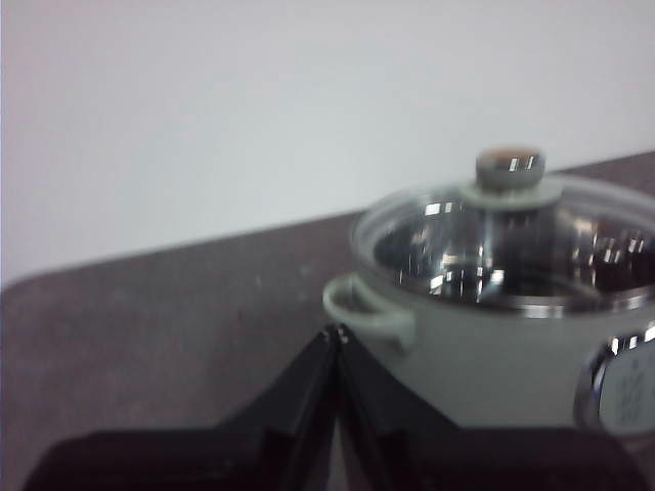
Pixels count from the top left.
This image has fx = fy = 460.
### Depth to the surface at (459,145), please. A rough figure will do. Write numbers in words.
Eighty-six centimetres.

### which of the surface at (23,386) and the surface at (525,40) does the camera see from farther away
The surface at (525,40).

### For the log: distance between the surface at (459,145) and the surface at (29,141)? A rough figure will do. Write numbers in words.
Seventy centimetres.

